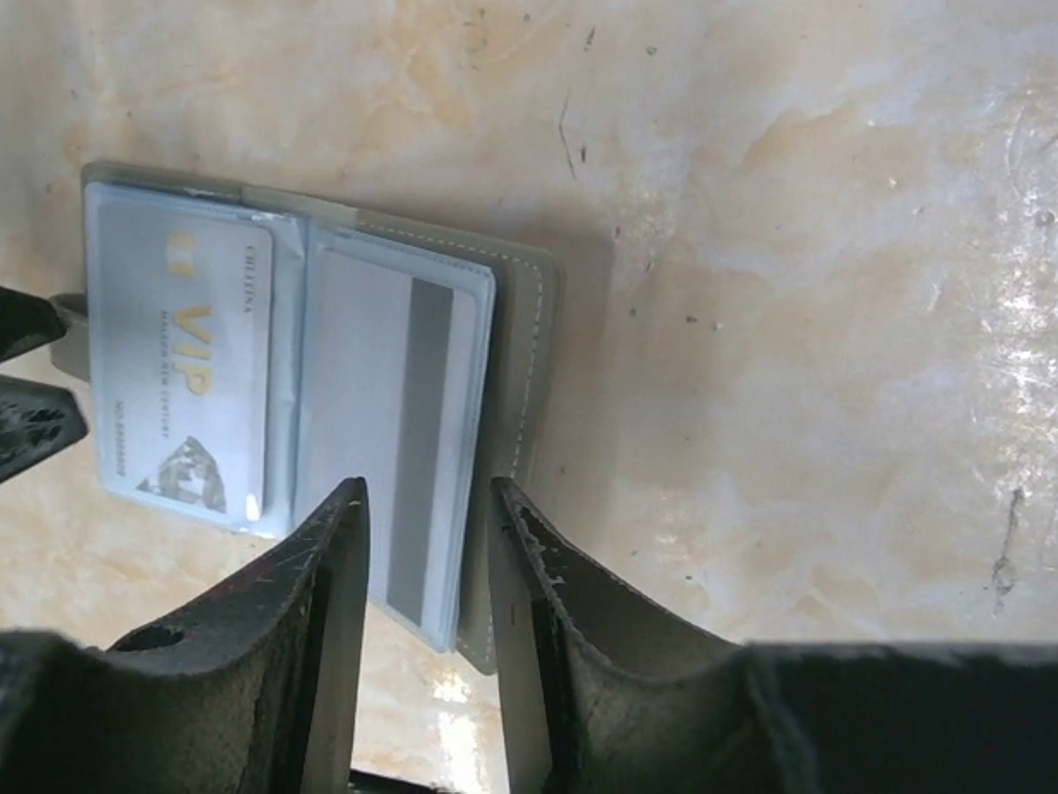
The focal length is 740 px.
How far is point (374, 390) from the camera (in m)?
0.17
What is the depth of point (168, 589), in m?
0.26
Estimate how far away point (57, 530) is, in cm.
27.8
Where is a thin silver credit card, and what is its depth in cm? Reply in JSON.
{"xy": [177, 252], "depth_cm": 19.8}
